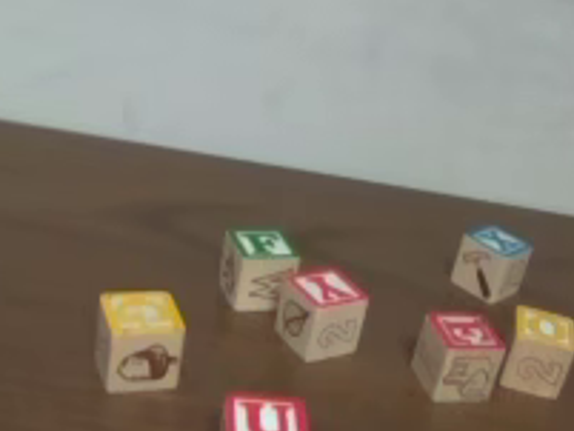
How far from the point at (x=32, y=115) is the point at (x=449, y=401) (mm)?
About 339 mm.

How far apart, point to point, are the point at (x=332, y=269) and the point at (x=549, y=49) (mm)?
About 214 mm.

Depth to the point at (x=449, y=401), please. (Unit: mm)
About 417 mm.

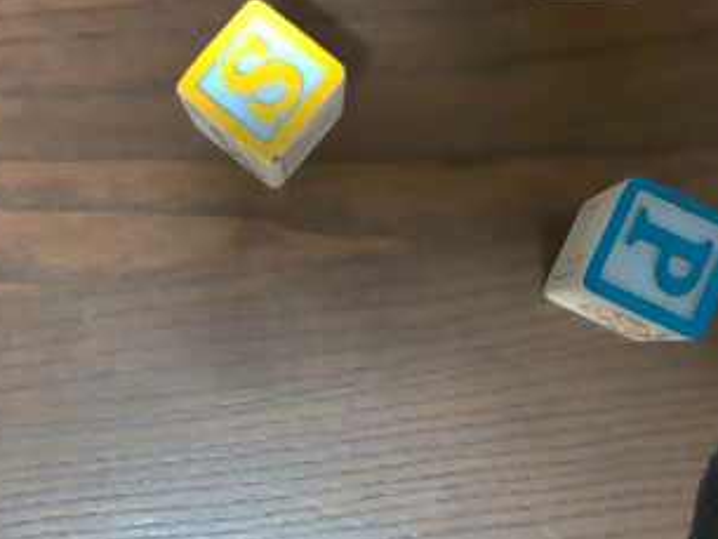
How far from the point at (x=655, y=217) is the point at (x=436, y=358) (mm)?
About 64 mm.

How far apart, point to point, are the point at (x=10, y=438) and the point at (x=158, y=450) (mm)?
About 40 mm.

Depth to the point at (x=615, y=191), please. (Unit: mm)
About 187 mm.

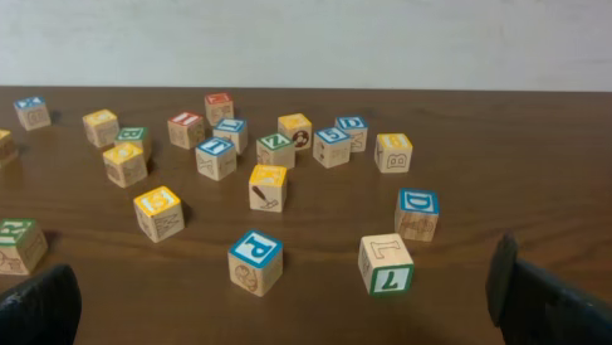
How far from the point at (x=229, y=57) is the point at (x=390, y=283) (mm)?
About 416 mm.

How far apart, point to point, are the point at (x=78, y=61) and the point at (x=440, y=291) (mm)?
About 575 mm.

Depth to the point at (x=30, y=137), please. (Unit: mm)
About 472 mm.

